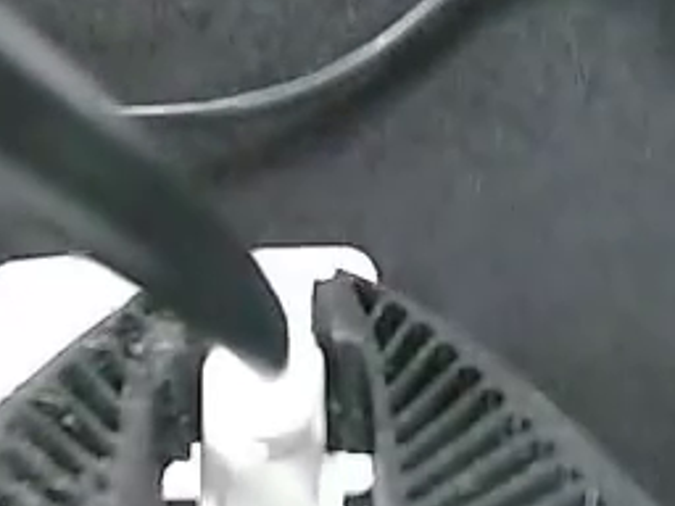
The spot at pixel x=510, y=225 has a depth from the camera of 17.1 cm.
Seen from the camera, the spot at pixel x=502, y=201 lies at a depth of 17.1 cm.
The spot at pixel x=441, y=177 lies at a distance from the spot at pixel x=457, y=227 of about 0.8 cm.
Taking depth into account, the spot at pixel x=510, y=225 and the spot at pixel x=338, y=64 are 3.4 cm apart.
